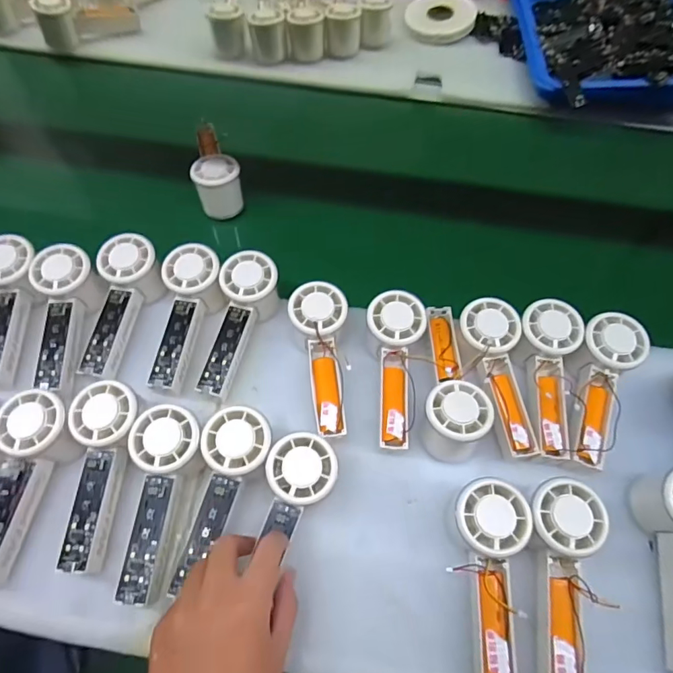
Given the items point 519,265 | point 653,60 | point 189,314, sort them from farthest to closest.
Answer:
point 519,265
point 653,60
point 189,314

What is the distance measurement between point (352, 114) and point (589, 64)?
35.9 centimetres

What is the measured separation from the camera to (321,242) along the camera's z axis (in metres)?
0.889

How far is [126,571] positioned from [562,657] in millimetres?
331

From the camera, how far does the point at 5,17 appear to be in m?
0.771

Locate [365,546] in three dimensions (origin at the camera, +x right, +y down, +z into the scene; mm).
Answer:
(25, 184, 412)

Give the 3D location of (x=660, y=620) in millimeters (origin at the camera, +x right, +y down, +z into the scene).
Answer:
(259, 227, 376)

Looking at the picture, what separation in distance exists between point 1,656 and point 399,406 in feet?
2.810

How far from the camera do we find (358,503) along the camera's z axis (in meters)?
0.428

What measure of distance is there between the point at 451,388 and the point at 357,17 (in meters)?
0.631

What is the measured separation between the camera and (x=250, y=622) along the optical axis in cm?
29.9

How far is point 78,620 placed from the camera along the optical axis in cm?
37.9

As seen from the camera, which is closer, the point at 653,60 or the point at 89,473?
the point at 89,473

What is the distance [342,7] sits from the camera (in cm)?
73.1

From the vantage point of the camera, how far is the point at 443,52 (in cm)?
76.8

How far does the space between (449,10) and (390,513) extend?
81.1cm

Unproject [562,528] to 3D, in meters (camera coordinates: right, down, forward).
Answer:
(0.174, 0.148, 0.363)

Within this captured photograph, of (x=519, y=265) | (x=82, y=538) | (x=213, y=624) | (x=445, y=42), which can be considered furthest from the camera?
(x=519, y=265)

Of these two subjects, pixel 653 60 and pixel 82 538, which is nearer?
pixel 82 538

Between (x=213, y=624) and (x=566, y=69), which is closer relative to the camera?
(x=213, y=624)

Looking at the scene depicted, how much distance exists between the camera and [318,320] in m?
0.446

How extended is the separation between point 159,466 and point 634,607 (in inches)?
15.91

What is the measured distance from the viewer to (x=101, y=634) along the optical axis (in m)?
0.373
